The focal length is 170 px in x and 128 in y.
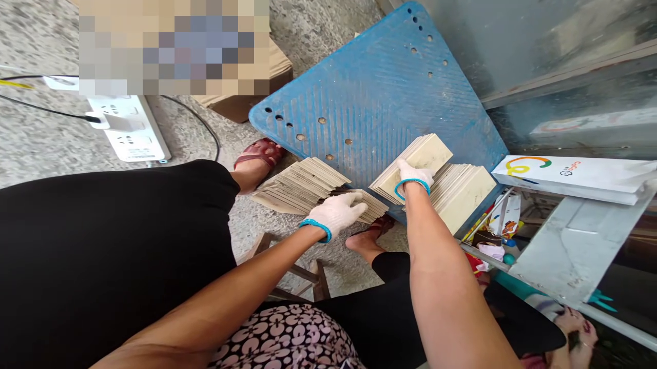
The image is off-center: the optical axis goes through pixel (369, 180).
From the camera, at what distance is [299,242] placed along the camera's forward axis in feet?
0.795

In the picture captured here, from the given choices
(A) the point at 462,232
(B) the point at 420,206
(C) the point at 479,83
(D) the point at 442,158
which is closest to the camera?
(B) the point at 420,206

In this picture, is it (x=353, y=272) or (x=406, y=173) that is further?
(x=353, y=272)

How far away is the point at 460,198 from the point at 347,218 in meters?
0.324

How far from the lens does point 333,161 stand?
42.1 cm

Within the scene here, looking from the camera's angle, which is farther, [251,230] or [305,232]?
[251,230]

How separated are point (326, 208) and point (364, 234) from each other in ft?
1.366

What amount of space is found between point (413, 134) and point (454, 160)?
0.206 m

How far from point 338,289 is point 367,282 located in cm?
13.2

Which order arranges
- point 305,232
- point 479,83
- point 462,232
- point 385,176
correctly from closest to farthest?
point 305,232
point 385,176
point 479,83
point 462,232

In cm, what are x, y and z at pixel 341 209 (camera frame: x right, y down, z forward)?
(-4.9, 6.6, 29.7)

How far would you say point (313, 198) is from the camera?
1.260 ft

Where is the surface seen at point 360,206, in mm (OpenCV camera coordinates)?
(-16, 68, 338)

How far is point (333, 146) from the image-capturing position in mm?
412

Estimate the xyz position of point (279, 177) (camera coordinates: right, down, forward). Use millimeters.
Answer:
(-181, -8, 348)

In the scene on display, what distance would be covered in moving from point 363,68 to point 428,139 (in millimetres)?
270

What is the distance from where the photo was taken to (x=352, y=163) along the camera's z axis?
1.446 feet

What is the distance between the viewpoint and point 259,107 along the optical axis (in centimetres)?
33.9

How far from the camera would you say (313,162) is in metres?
0.359

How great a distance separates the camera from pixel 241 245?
55.0 cm

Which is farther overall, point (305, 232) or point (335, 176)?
point (335, 176)

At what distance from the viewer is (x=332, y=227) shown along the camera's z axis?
10.89 inches

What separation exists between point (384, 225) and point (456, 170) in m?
0.382
